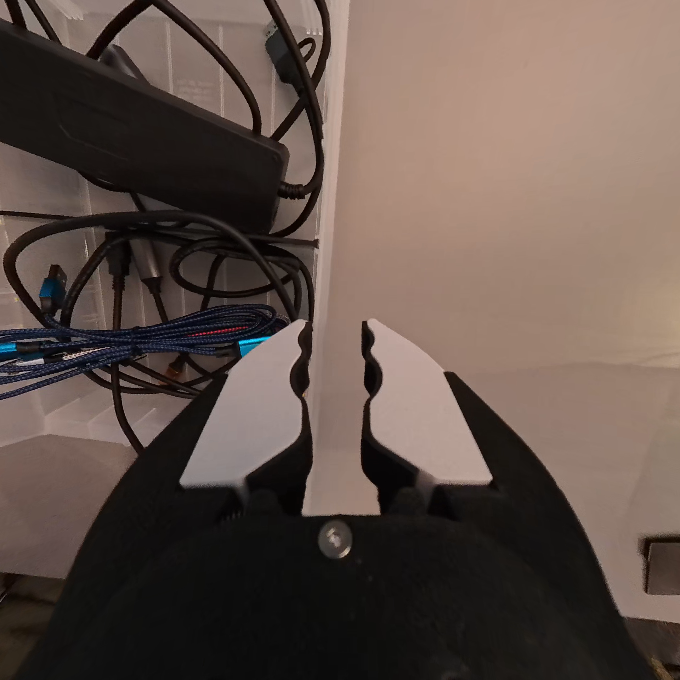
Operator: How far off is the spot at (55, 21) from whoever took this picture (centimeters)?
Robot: 18.2 cm.
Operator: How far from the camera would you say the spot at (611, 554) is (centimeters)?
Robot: 28.9 cm.
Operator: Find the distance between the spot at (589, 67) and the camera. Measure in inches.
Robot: 6.9 in.
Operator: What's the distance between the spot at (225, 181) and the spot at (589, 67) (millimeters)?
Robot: 229 mm.
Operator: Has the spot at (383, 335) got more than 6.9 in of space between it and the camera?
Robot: No.
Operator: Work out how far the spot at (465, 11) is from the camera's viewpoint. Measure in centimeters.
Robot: 17.1 cm.
